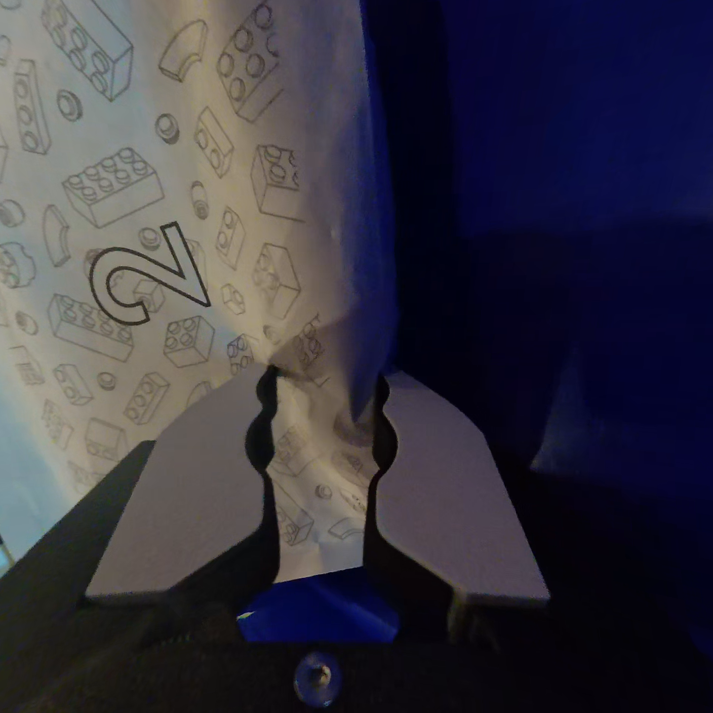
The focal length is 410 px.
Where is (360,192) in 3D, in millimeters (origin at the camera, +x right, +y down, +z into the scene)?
(0, -37, 98)

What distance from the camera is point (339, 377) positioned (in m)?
0.12

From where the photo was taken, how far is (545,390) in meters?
0.13

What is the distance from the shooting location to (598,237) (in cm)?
10.6

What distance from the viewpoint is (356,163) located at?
0.10 meters

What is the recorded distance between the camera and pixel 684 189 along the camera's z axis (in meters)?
0.09

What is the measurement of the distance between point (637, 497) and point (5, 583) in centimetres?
14.3

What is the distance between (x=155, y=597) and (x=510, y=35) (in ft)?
0.46

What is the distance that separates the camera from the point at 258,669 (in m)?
0.04

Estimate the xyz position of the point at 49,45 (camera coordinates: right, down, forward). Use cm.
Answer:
(-8.0, -8.0, 10.8)

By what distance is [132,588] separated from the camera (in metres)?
0.06

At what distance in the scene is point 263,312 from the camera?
11.5cm

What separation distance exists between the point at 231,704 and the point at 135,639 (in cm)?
1.8

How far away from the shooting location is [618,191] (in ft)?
0.33

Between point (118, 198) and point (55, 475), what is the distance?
0.11 m

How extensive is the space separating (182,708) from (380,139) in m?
0.11

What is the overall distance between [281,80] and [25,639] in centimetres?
11.0

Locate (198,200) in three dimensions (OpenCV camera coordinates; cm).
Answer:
(-4.3, -4.1, 11.1)
